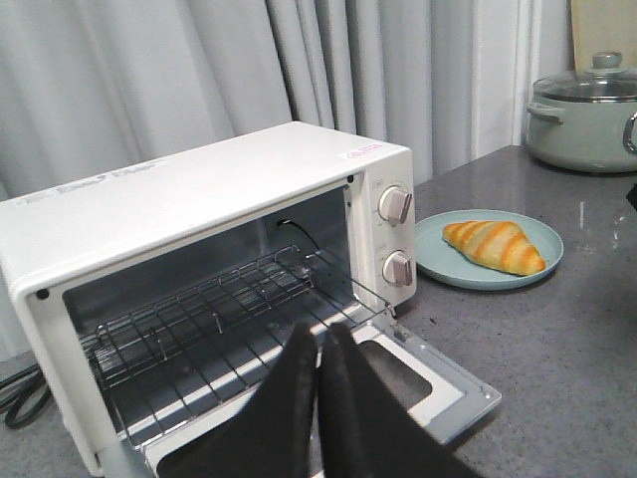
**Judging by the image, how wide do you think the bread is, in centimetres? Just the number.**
6.4

